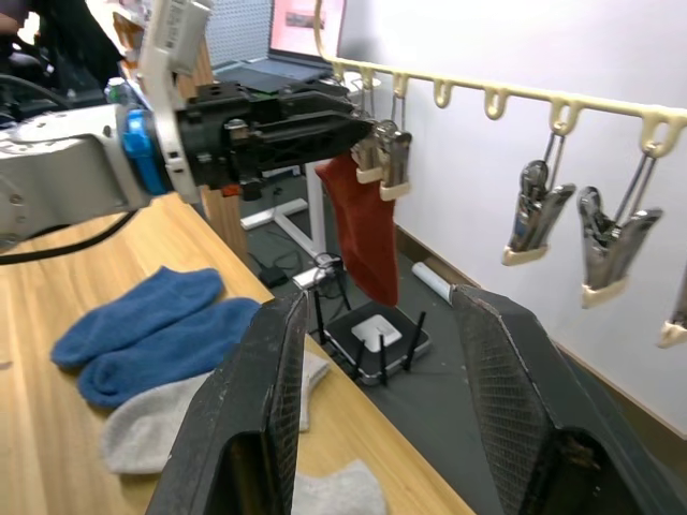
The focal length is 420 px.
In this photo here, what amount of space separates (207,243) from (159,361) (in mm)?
216

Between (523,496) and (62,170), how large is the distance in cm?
25.7

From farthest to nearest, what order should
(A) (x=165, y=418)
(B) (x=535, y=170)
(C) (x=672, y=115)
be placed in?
(A) (x=165, y=418), (B) (x=535, y=170), (C) (x=672, y=115)

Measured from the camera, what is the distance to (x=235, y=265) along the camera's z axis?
21.48 inches

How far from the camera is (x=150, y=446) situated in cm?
35.3

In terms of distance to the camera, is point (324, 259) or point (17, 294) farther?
point (324, 259)

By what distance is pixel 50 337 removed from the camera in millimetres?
462

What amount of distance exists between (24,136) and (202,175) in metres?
0.095

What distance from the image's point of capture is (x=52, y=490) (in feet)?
1.088

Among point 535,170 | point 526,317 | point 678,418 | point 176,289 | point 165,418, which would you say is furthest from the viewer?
point 678,418

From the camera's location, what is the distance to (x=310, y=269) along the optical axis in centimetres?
148.0

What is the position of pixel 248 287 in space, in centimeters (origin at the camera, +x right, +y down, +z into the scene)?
(-11.2, 3.5, 51.1)

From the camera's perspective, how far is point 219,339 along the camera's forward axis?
1.412ft

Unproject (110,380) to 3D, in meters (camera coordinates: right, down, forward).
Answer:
(-0.221, 0.116, 0.399)

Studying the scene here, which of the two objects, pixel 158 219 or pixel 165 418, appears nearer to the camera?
pixel 165 418

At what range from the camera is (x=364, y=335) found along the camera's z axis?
4.063 ft

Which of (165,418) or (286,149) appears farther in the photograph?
(165,418)

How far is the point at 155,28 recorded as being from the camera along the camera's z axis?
214mm

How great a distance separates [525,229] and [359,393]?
0.218 m

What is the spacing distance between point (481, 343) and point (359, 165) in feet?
0.825

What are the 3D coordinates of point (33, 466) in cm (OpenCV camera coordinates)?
(-25.6, 17.3, 34.8)

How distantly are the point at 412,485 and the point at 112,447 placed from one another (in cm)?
25.2

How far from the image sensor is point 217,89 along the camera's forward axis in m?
0.259
